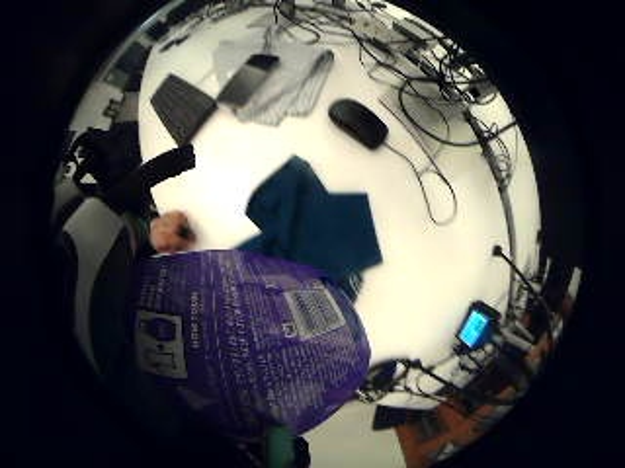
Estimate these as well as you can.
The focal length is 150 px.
How far back from the lens is the spot at column 319, row 219?
a) 217 mm
b) 376 mm
Answer:
a
The spot at column 383, row 285 and the spot at column 280, row 156: distance?
a) 292 mm
b) 161 mm
c) 528 mm
d) 89 mm
Answer:
a
How far from the camera would you say the spot at column 221, row 223 is?
a) 108 mm
b) 52 mm
c) 476 mm
d) 227 mm
Answer:
d
